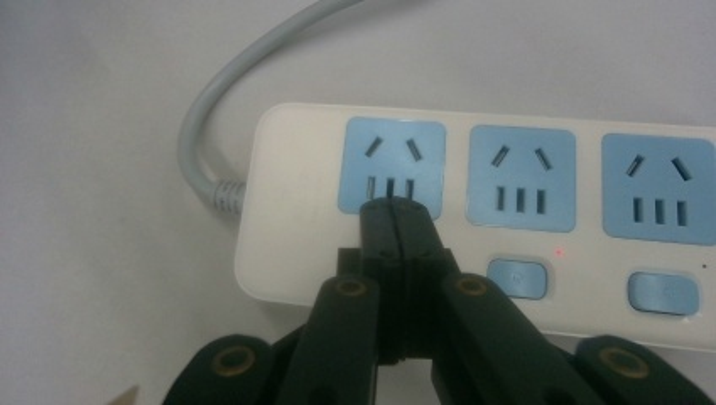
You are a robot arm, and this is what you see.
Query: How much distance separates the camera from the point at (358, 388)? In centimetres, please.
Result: The camera is 4.9 cm from the point at (358, 388).
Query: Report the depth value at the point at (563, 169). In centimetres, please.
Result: 11.8 cm or so.
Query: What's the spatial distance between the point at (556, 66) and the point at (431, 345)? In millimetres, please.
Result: They're about 137 mm apart.
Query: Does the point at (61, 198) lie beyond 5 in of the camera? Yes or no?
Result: yes
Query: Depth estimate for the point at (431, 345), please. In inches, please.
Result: Looks like 3.1 in.
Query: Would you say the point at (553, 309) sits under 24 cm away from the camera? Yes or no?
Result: yes
